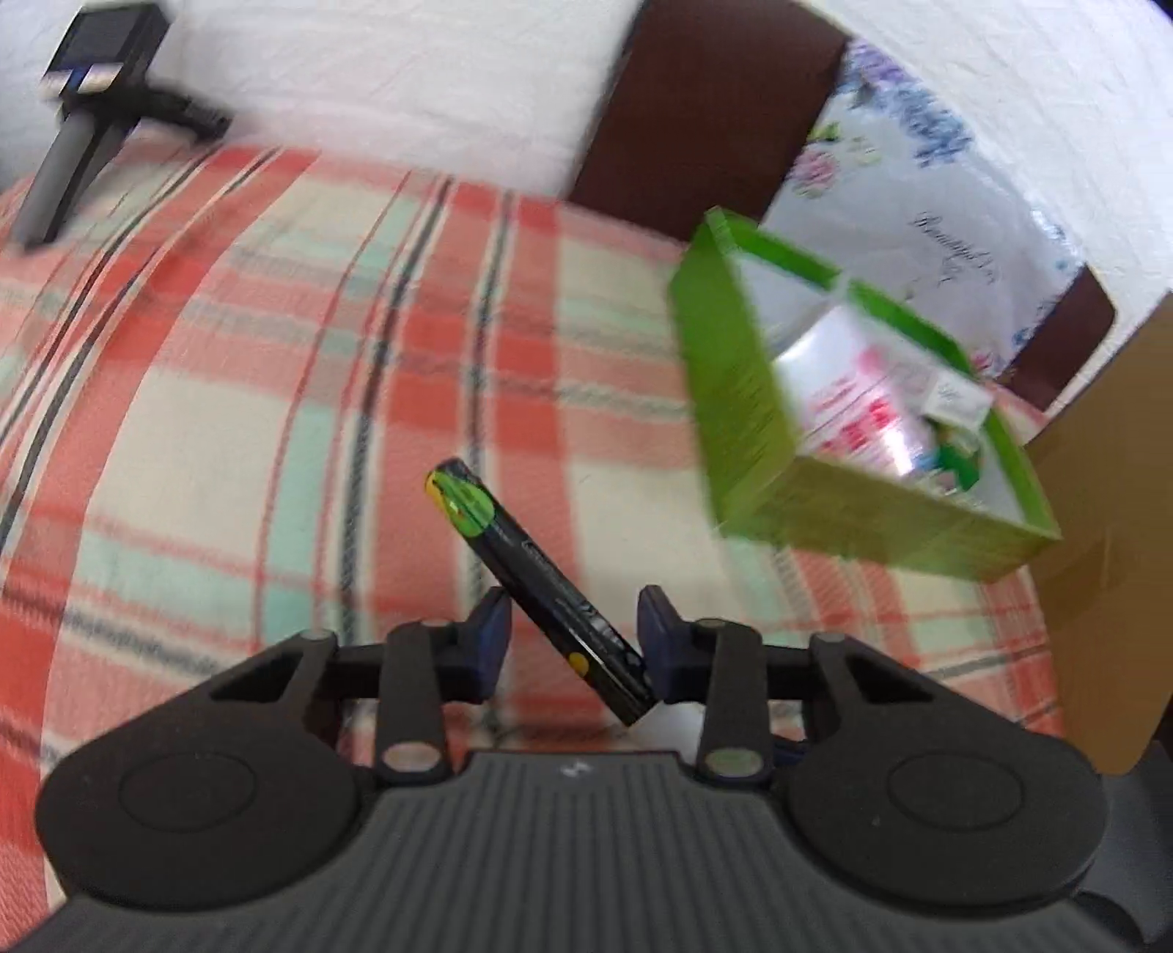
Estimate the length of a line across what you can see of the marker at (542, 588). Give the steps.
True size ~ 1.3 cm
Edges: (522, 607), (560, 572)
Size in the image = sqrt((560 - 522)**2 + (607 - 572)**2) = 52 px
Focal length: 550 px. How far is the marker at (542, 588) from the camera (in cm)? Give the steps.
Distance = focal length * true size / size in the image = 550 * 1.3 / 52 = 13.8 cm
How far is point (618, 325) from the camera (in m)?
0.32
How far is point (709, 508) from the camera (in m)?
0.25
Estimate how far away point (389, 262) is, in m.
0.29
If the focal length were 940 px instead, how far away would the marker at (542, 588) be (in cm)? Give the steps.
Distance = focal length * true size / size in the image = 940 * 1.3 / 52 = 23.5 cm
